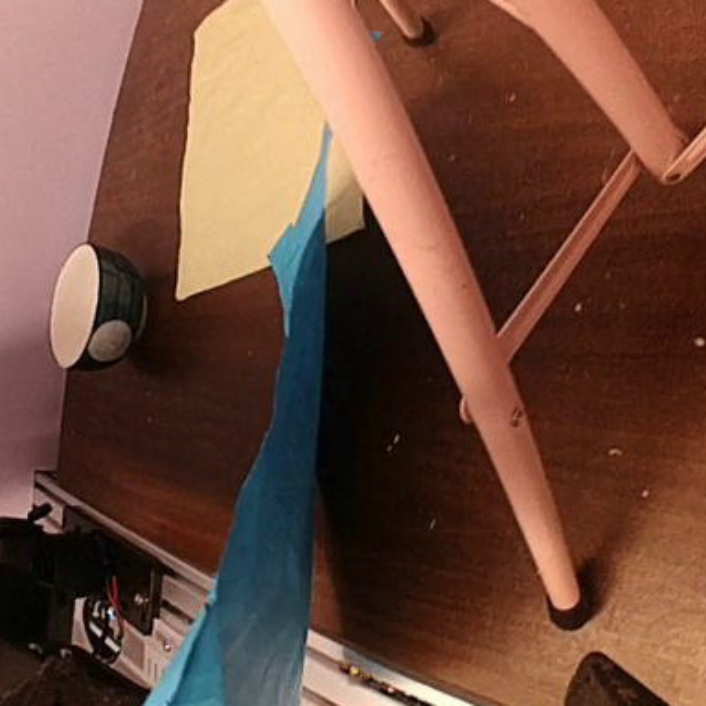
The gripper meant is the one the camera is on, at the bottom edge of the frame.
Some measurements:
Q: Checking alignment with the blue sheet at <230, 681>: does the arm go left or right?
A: Left
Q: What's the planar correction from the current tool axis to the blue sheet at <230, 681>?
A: Left: 0.030 m; down: 0.084 m
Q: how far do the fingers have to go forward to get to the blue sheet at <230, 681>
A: About 0.067 m
